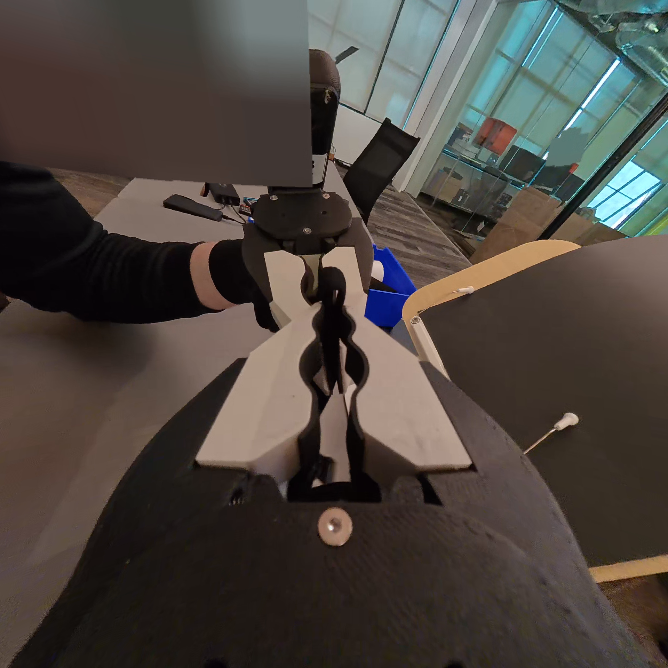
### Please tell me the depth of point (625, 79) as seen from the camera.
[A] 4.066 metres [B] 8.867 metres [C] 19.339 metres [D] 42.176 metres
A

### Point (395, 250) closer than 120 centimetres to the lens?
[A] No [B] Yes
A

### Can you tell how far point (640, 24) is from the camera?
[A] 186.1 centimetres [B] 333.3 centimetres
B

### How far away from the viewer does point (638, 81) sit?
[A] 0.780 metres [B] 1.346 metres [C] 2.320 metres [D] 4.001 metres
D

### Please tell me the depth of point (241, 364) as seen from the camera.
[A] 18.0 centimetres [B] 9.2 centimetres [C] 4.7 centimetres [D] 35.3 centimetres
B

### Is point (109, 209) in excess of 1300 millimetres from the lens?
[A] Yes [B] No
B

